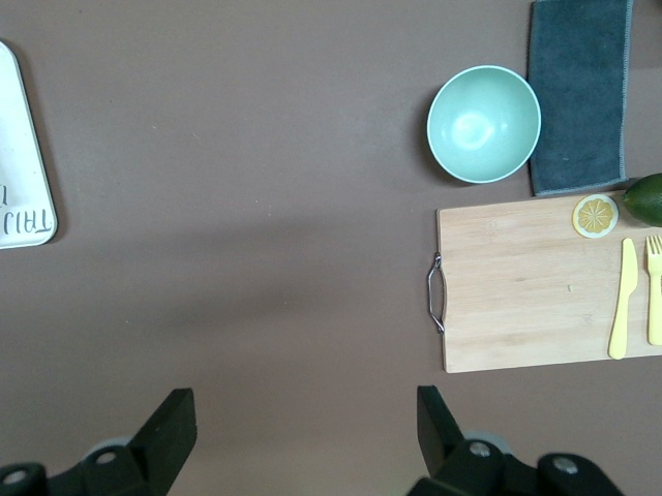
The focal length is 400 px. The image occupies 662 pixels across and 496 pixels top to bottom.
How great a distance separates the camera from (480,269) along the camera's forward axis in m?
0.541

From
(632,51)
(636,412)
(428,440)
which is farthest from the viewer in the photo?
(636,412)

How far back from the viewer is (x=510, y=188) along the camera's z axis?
533 millimetres

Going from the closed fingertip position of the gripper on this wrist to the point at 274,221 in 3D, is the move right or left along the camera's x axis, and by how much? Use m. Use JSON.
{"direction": "left", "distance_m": 0.069}

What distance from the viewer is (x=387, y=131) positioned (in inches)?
20.47

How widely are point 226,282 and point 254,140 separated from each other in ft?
0.654

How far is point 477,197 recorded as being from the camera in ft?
1.756

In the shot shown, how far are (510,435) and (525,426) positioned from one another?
0.088 feet

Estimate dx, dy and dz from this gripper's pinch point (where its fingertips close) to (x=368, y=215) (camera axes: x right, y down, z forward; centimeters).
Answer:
(5.8, -10.6, 37.8)

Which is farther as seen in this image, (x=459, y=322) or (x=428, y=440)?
(x=459, y=322)

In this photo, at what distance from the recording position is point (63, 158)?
53.2 centimetres

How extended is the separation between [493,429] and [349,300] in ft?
0.975

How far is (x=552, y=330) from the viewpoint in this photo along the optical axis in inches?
21.89

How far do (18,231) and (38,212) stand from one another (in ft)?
0.142

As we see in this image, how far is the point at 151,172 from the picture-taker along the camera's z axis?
533 mm

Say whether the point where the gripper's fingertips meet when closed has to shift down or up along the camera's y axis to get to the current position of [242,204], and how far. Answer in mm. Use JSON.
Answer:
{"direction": "up", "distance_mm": 121}

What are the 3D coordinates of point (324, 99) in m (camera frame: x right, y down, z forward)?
(-0.012, -0.193, 0.513)

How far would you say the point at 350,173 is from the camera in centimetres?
53.1

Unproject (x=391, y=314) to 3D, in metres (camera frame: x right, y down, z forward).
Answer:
(0.082, 0.092, 0.567)

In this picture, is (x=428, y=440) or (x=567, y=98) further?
(x=567, y=98)

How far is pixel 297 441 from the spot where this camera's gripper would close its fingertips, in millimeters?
502

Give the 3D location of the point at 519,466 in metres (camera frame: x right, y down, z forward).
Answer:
(0.050, 0.058, 0.106)

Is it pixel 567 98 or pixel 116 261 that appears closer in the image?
pixel 567 98

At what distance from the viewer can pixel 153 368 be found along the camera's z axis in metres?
0.587

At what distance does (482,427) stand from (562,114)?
0.455 meters

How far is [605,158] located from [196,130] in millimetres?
538

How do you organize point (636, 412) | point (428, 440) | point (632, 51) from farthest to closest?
point (636, 412), point (632, 51), point (428, 440)
